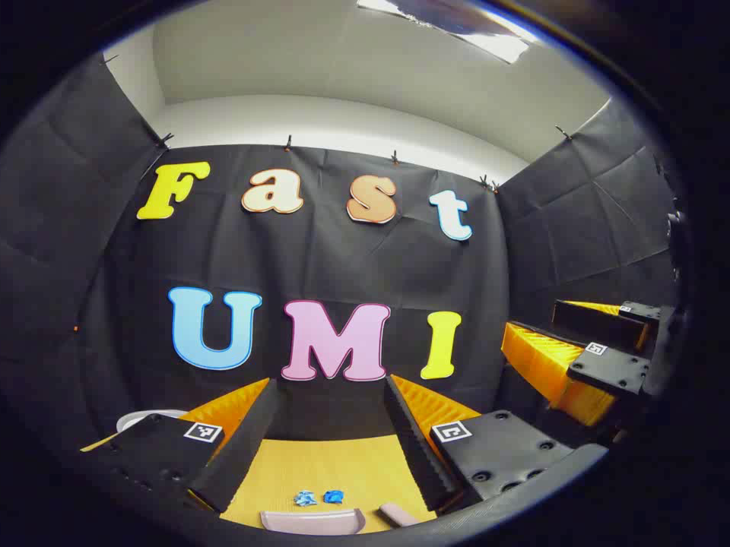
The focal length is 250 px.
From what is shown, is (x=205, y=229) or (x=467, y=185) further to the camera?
(x=467, y=185)

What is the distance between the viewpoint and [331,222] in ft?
1.93

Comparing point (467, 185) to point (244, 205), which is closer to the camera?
point (244, 205)

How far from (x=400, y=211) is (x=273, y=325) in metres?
0.47

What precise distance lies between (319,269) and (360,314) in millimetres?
160

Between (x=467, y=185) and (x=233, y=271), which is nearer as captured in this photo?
(x=233, y=271)

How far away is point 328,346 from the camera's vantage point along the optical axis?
21.46 inches

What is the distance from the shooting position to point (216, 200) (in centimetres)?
51.5

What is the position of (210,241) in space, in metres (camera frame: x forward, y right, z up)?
(0.496, -0.375, 0.091)

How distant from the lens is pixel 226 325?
1.577 feet

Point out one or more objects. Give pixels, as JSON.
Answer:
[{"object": "desktop", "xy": [315, 471]}, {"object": "broom", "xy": [398, 513]}, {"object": "dustpan", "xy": [312, 520]}]

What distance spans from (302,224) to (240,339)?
0.35 meters

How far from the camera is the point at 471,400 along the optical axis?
645mm

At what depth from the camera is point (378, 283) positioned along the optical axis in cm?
59.9

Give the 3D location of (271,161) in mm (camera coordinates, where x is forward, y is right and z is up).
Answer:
(573, -250, 363)

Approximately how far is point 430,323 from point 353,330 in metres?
0.21

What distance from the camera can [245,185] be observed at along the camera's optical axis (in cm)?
54.3

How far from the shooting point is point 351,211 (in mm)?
602
